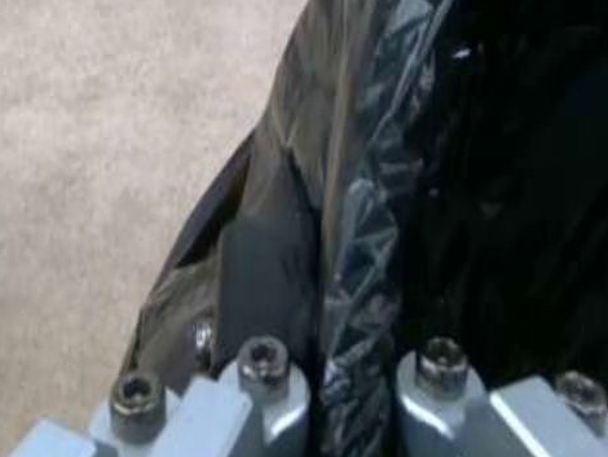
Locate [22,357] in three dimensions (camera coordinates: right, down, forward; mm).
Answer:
(-300, 103, 655)

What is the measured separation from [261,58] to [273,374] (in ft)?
3.15

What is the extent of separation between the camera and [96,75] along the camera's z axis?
97.3cm

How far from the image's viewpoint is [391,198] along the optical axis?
10.7 cm

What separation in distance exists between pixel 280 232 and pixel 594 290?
131 mm

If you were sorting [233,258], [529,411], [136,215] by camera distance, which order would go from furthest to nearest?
1. [136,215]
2. [233,258]
3. [529,411]

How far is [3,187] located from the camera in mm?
808

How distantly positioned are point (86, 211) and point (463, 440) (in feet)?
2.48

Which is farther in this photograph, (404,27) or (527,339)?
(527,339)

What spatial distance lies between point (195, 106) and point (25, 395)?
0.43 meters

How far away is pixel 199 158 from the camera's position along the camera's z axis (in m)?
0.87

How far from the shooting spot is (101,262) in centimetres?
74.4

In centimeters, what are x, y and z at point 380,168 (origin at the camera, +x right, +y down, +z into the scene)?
(1.3, -0.7, 10.7)

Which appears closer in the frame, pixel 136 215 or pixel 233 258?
pixel 233 258

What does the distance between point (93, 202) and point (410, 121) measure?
754 mm

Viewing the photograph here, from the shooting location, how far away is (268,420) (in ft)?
0.33

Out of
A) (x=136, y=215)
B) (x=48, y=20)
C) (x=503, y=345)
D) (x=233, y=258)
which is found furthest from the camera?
(x=48, y=20)

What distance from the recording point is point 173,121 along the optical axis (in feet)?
3.01

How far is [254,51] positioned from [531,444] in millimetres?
994

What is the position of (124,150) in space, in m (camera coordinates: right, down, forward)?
(-0.251, -0.081, 0.869)

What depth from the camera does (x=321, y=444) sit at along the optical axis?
0.10m

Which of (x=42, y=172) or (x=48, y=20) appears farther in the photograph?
(x=48, y=20)

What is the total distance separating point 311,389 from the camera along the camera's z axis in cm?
10.6
